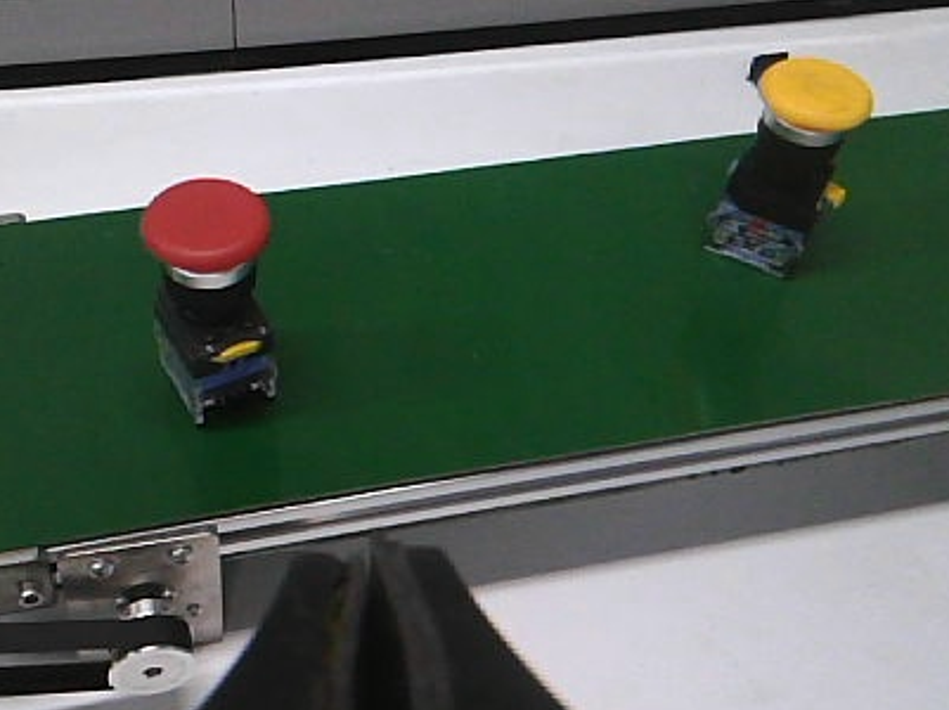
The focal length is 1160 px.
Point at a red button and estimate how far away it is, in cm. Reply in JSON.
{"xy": [209, 223], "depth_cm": 33.4}
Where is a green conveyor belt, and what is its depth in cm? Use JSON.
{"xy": [493, 318], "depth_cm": 42.4}
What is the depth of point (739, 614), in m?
0.423
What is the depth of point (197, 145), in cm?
59.0
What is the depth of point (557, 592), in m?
0.428
